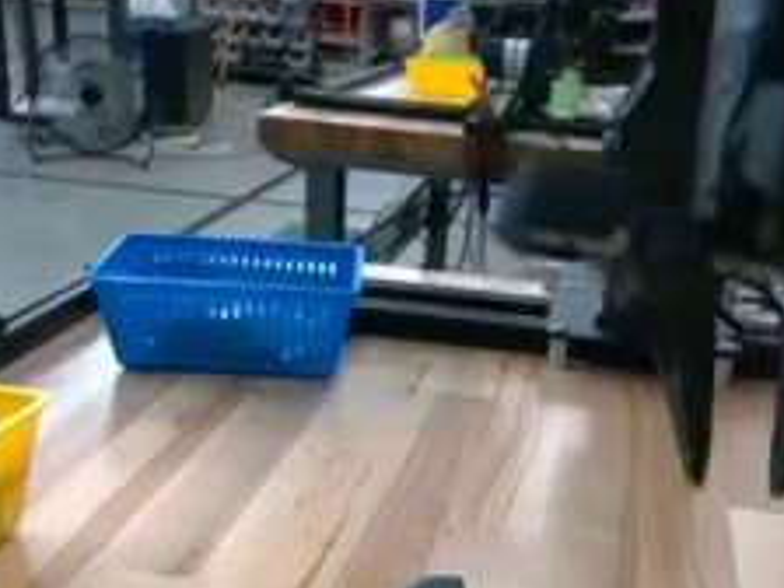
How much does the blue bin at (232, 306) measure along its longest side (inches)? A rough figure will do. 6 inches
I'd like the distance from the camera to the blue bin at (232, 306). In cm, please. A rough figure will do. 66 centimeters
